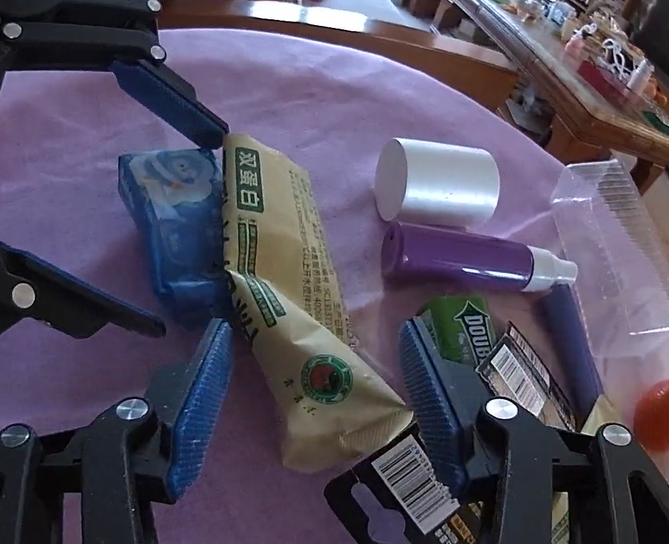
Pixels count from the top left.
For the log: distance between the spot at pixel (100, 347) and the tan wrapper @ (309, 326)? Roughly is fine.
Measured in 3D, the distance from the spot at pixel (100, 347) to the tan wrapper @ (309, 326) is 8 centimetres.
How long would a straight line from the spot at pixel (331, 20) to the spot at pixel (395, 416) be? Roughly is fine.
The straight-line distance between the spot at pixel (331, 20) and the spot at pixel (395, 416) is 79 centimetres.
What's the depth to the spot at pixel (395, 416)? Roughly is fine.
The spot at pixel (395, 416) has a depth from the camera of 11 centimetres.
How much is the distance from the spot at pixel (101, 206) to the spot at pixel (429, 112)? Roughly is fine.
Straight-line distance, the spot at pixel (101, 206) to the spot at pixel (429, 112): 22 centimetres.
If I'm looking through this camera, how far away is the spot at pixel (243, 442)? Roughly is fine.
The spot at pixel (243, 442) has a depth from the camera of 13 centimetres.
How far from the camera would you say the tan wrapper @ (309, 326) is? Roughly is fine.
Looking through the camera, the tan wrapper @ (309, 326) is about 12 centimetres away.
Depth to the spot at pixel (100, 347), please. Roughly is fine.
From the viewpoint of this photo, the spot at pixel (100, 347) is 13 centimetres away.
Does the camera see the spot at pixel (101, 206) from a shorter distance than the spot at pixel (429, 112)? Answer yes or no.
Yes
